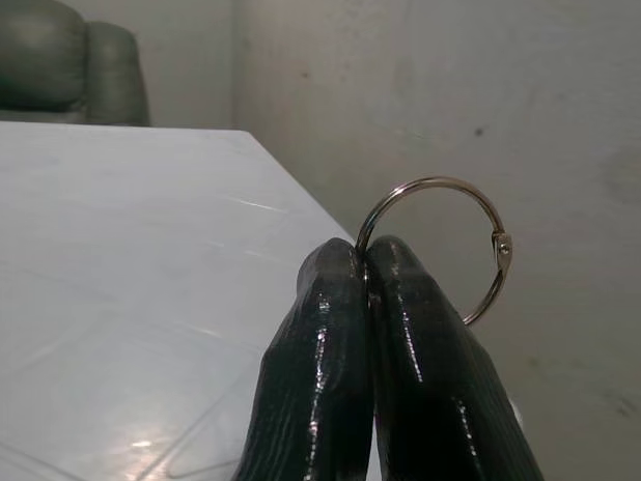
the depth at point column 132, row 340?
11.8 in
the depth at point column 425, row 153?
21.9 in
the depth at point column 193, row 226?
18.4 in
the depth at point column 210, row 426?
9.6 in
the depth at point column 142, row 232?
17.5 in
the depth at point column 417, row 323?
2.6 in
